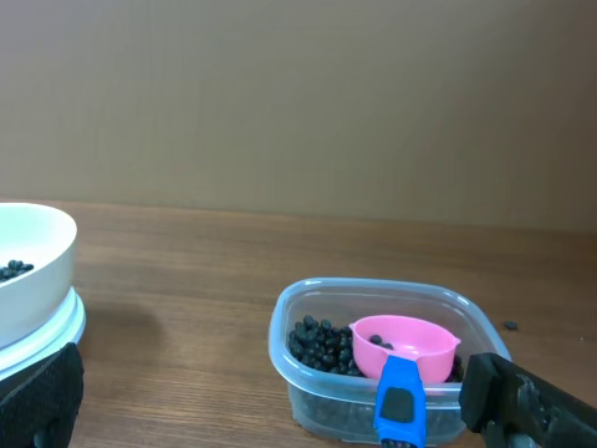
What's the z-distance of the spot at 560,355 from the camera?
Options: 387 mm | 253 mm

387 mm

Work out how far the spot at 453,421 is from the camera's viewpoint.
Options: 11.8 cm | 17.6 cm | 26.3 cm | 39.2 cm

26.3 cm

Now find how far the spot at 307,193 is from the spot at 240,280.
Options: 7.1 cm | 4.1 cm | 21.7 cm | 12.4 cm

21.7 cm

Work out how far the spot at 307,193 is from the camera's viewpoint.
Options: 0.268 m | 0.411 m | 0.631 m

0.631 m

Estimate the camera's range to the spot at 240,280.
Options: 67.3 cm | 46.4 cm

46.4 cm

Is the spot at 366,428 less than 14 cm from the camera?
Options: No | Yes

No

